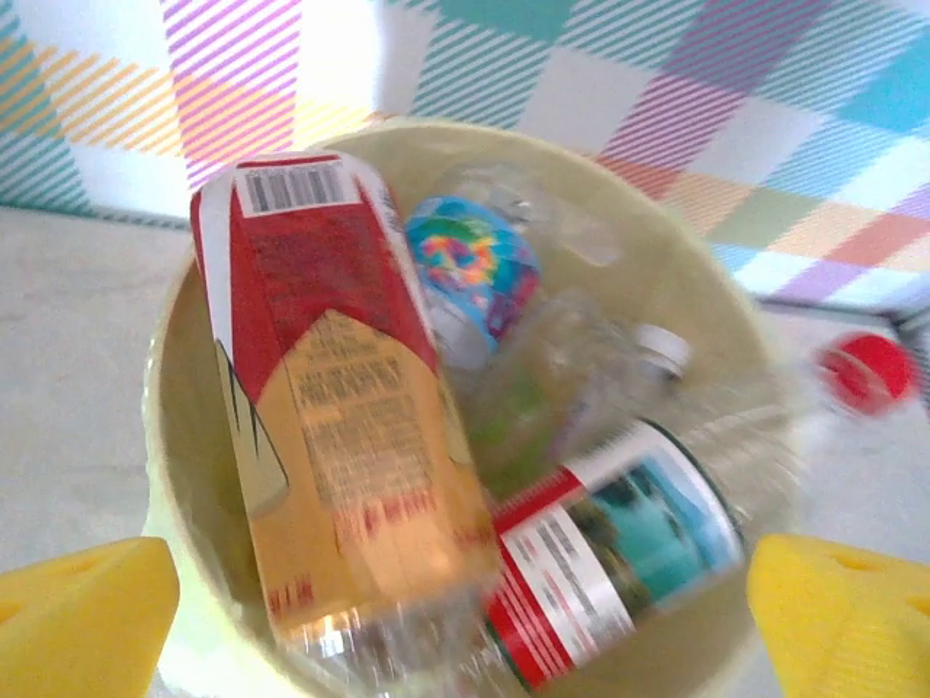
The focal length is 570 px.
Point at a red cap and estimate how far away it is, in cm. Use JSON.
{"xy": [874, 374], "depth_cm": 22.4}
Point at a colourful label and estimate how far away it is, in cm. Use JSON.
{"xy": [480, 269], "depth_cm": 25.0}
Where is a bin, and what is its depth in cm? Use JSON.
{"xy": [218, 653], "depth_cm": 16.2}
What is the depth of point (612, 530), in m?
0.194
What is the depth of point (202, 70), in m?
0.408
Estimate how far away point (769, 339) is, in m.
0.266
